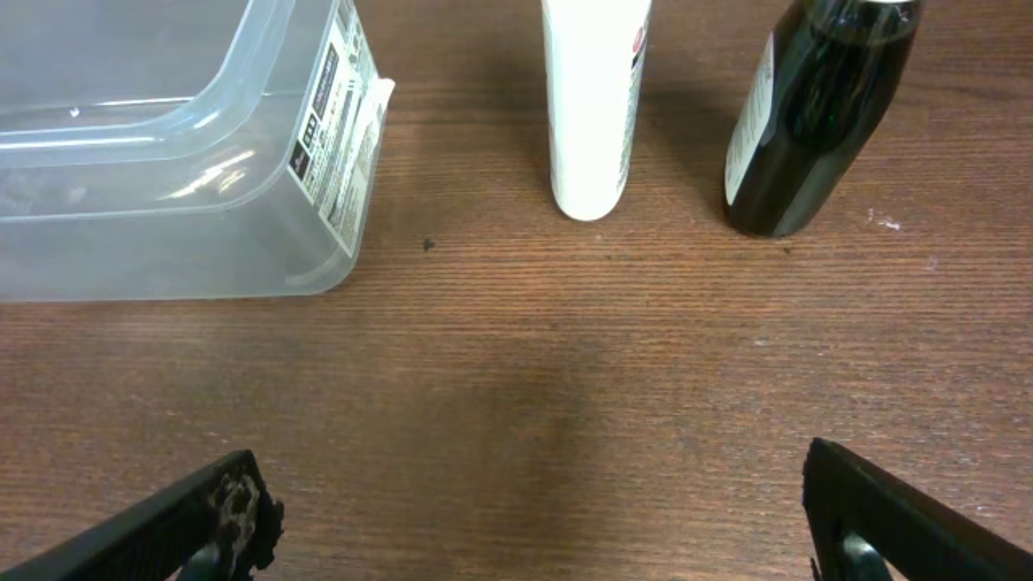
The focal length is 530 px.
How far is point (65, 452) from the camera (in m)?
0.194
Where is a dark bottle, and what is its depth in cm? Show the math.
Position in the image: (815, 113)
Endpoints: (751, 85), (874, 131)
Size in the image = sqrt((874 - 751)^2 + (131 - 85)^2) = 131 px
Real size ≈ 3.7 cm
Depth = focal length * real size / size in the image = 530 * 3.7 / 131 = 15.0 cm
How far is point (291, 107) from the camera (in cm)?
15.0
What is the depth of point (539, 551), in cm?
16.1
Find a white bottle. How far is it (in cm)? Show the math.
Position in the image: (594, 97)
Endpoints: (547, 110), (636, 110)
Size in the image = 636 - 547 = 89 px
Real size ≈ 2.7 cm
Depth = focal length * real size / size in the image = 530 * 2.7 / 89 = 16.1 cm
